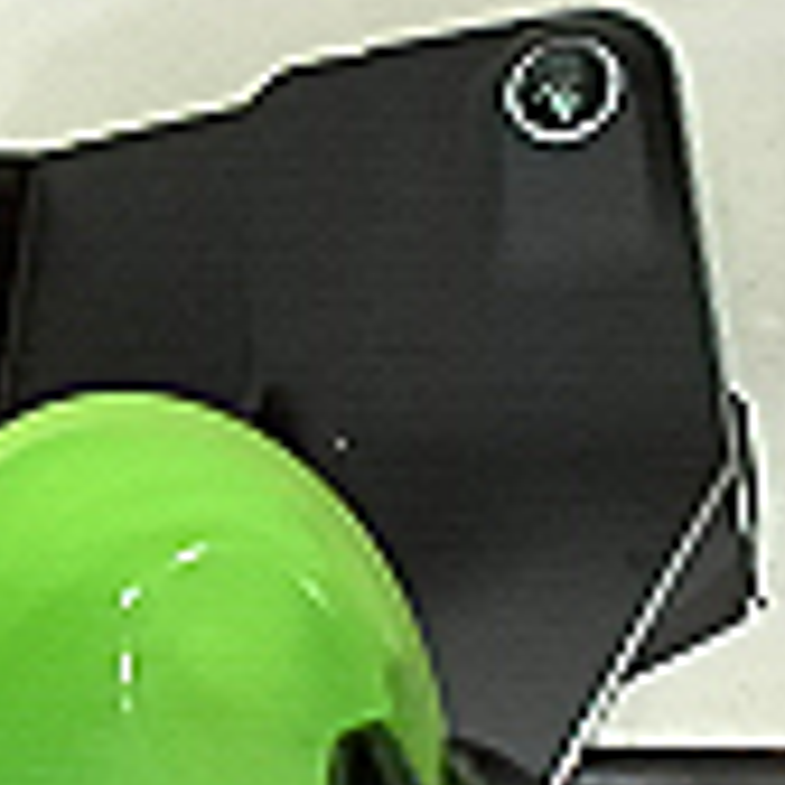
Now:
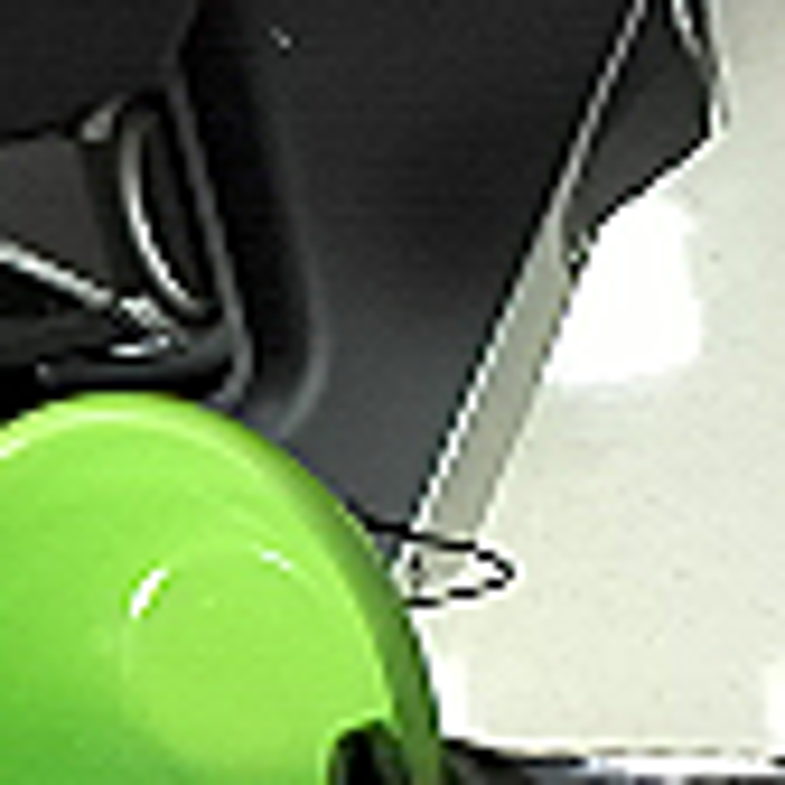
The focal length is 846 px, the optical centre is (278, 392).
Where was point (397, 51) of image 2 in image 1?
[458, 488]
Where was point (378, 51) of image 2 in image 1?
[438, 483]
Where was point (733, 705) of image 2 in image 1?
out of view
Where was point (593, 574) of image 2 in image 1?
out of view
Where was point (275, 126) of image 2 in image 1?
hidden
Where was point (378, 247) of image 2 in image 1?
hidden
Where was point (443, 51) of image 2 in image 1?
[506, 500]
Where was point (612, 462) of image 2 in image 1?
out of view
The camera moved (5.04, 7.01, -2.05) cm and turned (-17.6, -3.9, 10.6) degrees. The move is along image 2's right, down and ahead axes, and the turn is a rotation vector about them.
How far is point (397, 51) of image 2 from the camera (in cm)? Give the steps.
Same point in image 1: (458, 488)
Lens distortion: small
Without the rotation = (458, 488) rotated by (17.6, 3.9, -10.6) degrees = (514, 184)
Parallax in y = 184 − 51 = 133 px
Pixels from centre = 184 − 392 = -208 px
Depth = (focal length × move down − pixels from centre × move ahead) ÷ parallax = (846 × 7.01 − (-208) × (-2.05)) ÷ 133 = (5930.46 − 426.4) ÷ 133 = 5504.06 ÷ 133 = 41.4 cm
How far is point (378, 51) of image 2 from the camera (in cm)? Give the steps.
Same point in image 1: (438, 483)
Lens distortion: small
Without the rotation = (438, 483) rotated by (17.6, 3.9, -10.6) degrees = (492, 183)
Parallax in y = 183 − 51 = 132 px
Pixels from centre = 183 − 392 = -209 px
Depth = (focal length × move down − pixels from centre × move ahead) ÷ parallax = (846 × 7.01 − (-209) × (-2.05)) ÷ 132 = (5930.46 − 428.45) ÷ 132 = 5502.01 ÷ 132 = 41.7 cm
